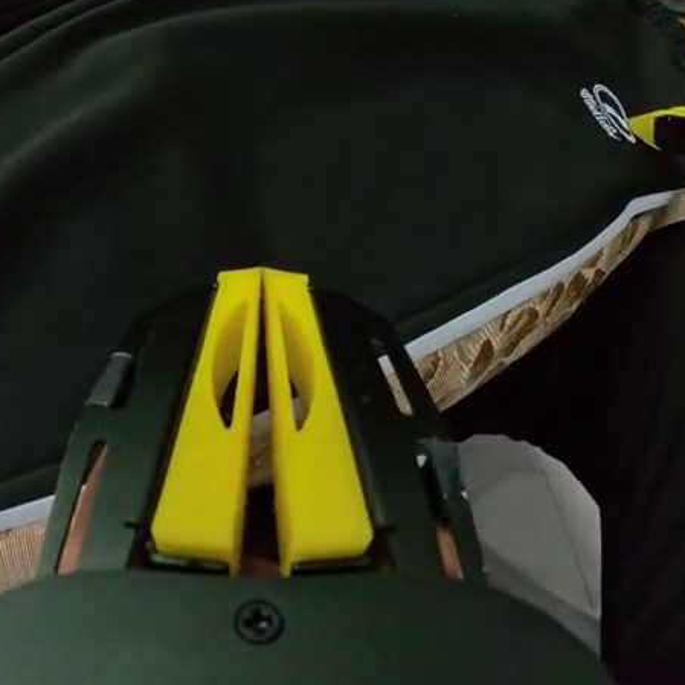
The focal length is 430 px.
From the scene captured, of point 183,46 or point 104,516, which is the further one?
point 183,46

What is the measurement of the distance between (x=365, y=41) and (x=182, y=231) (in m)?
0.163

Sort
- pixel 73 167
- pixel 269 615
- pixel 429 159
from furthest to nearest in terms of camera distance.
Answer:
pixel 429 159, pixel 73 167, pixel 269 615

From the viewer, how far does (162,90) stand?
17.0cm

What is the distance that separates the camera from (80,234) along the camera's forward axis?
0.488 feet

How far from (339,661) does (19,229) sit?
0.183 meters

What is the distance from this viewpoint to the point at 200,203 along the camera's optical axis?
0.550 feet

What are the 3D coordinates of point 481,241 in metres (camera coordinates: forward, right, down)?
(0.211, 0.071, -0.049)

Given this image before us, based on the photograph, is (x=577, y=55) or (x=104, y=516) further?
(x=577, y=55)

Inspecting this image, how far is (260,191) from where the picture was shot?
178mm

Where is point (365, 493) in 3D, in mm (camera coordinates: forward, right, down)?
(75, 5, 27)

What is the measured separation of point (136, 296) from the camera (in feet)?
0.500

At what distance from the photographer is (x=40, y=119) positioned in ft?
0.496

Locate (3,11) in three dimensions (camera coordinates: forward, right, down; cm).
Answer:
(15.6, -20.1, -20.1)

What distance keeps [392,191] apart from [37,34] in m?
0.219

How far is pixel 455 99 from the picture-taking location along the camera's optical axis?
0.227m

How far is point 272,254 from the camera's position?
6.82 inches

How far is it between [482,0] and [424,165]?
0.192m

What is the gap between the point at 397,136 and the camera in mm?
208

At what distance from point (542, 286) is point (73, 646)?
9.38 inches

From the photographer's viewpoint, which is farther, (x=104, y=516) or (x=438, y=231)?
(x=438, y=231)

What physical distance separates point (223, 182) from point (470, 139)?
0.143 m

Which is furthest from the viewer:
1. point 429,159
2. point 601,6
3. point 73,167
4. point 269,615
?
point 601,6
